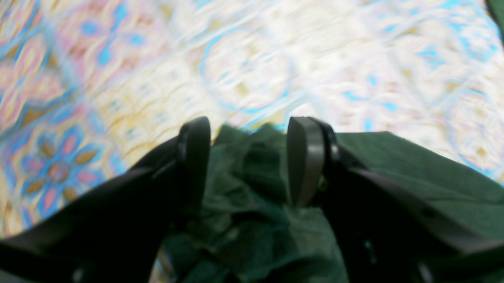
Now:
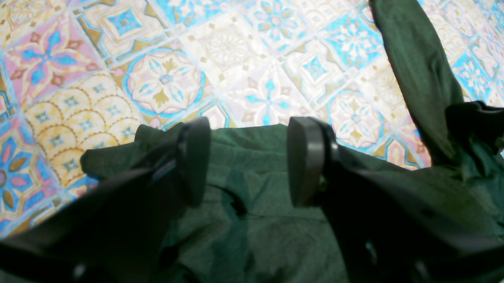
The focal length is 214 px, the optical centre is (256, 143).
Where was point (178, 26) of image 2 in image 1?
[261, 1]
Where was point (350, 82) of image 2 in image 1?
[473, 79]
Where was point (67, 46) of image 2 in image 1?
[137, 23]
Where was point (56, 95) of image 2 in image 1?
[127, 82]
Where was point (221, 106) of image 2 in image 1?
[313, 104]
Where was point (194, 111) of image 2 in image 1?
[281, 107]
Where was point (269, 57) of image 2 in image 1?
[372, 41]
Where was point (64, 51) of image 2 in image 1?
[133, 30]
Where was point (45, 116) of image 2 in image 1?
[117, 106]
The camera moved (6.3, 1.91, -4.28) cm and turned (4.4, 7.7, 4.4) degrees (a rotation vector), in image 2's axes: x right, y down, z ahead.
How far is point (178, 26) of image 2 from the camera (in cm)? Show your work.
Same point in image 1: (261, 1)
Lens distortion: small
Without the rotation = (261, 1) rotated by (-4.4, -7.7, -4.4) degrees = (223, 24)
Disparity in x = 223 - 178 = 45 px
Pixels from centre = 223 - 256 = -33 px
Depth = (focal length * move right - pixels from centre * move ahead) / disparity = (214 * 6.3 - (-33) * (-4.28)) / 45 = (1348.2 - 141.24) / 45 = 1206.96 / 45 = 26.8 cm
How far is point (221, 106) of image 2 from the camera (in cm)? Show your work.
Same point in image 1: (313, 104)
Lens distortion: small
Without the rotation = (313, 104) rotated by (-4.4, -7.7, -4.4) degrees = (280, 119)
Disparity in x = 280 - 221 = 59 px
Pixels from centre = 280 - 256 = 24 px
Depth = (focal length * move right - pixels from centre * move ahead) / disparity = (214 * 6.3 - 24 * (-4.28)) / 59 = (1348.2 - (-102.72)) / 59 = 1450.92 / 59 = 24.6 cm
